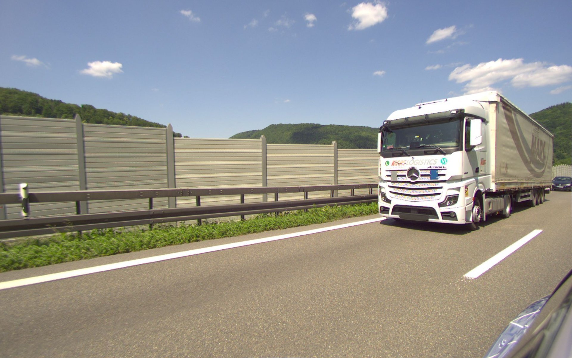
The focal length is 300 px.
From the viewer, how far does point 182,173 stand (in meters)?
11.9

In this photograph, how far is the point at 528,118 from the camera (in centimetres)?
1240

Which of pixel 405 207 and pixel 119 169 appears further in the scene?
pixel 119 169

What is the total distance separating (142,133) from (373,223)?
871 centimetres

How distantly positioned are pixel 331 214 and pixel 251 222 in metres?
3.17

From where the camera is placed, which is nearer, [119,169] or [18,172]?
[18,172]

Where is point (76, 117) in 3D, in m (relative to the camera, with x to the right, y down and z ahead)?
(-6.68, -1.81, 9.60)

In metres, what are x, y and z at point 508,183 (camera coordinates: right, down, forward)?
(7.85, 0.28, 10.23)

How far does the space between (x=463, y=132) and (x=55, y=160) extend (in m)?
12.0

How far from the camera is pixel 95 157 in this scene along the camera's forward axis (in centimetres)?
1009

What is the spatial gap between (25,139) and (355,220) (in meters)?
10.4

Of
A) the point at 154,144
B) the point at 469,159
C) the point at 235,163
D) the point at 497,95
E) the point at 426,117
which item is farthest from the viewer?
the point at 235,163

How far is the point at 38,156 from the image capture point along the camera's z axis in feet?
29.8

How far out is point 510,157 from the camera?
1035cm

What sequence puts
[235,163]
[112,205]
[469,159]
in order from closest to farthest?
1. [469,159]
2. [112,205]
3. [235,163]

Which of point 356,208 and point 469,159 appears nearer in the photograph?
point 469,159

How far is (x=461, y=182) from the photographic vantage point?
760 centimetres

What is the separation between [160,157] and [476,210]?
10.7m

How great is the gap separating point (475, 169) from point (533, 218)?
14.4 feet

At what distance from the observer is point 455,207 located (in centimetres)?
763

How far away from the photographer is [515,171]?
35.5 feet

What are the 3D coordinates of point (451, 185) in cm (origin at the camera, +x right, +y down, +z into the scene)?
(511, 28, 891)

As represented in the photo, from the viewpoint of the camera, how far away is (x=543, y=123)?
14.9 meters
